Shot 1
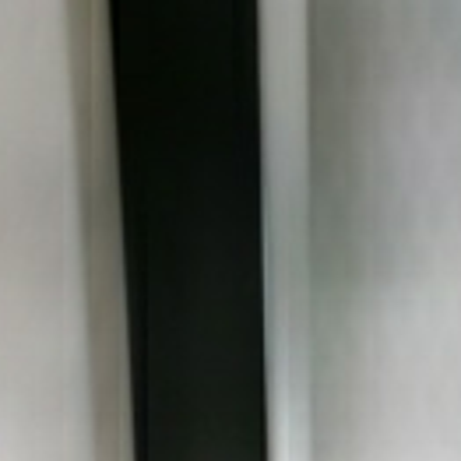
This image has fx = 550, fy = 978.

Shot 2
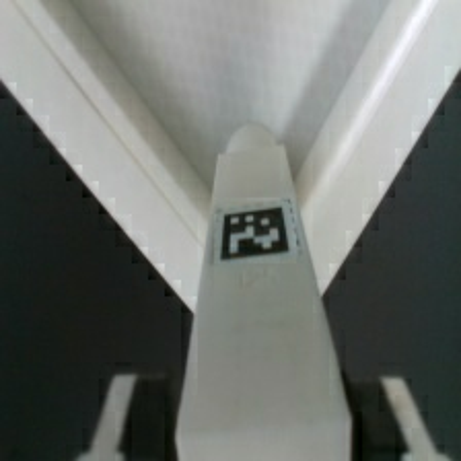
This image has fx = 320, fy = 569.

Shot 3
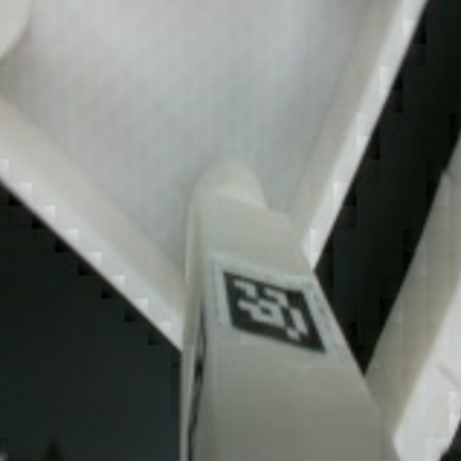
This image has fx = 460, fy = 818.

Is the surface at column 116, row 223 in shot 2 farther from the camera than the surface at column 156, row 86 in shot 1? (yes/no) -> Yes
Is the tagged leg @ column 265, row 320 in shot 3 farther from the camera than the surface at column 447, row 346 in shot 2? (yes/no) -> No
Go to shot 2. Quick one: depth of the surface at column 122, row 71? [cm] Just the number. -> 17
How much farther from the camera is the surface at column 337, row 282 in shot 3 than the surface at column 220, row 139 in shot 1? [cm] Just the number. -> 9
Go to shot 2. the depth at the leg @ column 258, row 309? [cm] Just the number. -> 8
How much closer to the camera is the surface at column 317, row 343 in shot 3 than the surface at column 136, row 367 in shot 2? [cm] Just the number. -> 12
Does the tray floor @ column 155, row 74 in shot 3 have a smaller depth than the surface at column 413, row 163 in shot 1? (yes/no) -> No
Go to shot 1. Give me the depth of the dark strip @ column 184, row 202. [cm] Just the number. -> 11
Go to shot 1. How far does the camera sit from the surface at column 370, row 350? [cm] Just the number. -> 11
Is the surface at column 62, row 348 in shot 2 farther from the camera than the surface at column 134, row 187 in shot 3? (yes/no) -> Yes
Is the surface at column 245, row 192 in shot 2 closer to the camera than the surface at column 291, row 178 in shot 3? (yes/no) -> Yes
